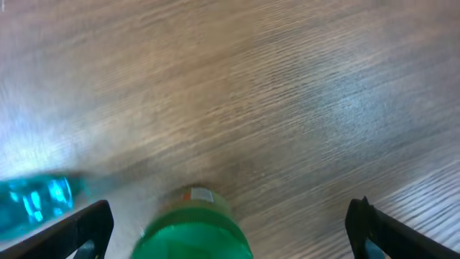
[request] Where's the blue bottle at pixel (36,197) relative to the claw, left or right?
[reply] left
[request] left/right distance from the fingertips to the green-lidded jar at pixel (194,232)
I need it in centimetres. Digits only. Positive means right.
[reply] -1.6
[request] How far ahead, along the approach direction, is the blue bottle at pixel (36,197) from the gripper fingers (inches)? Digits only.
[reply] 1.9
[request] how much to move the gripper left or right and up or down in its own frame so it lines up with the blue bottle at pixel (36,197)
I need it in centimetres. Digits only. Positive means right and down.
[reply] (-12.9, 3.6)
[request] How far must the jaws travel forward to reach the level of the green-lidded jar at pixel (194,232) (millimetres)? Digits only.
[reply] 5
